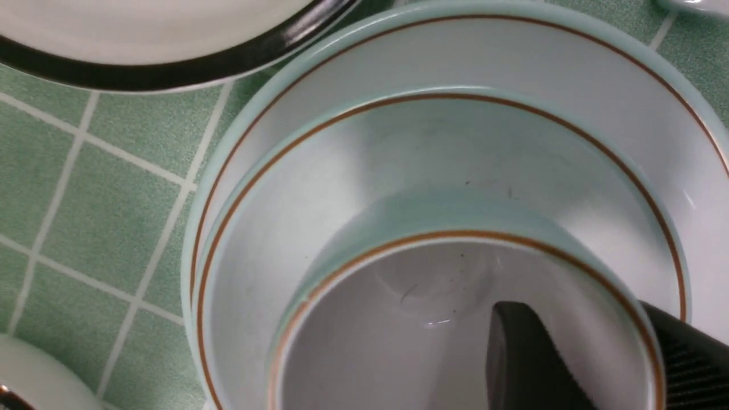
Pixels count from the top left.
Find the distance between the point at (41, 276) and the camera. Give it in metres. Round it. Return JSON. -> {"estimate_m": 0.18}
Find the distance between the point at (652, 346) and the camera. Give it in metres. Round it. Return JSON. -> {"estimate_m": 0.10}
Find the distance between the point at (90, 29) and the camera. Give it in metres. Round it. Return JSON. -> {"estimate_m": 0.15}
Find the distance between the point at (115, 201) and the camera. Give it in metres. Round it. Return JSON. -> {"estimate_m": 0.17}
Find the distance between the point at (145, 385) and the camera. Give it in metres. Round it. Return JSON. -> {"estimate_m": 0.19}
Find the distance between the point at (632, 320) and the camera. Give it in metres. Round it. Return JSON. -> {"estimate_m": 0.10}
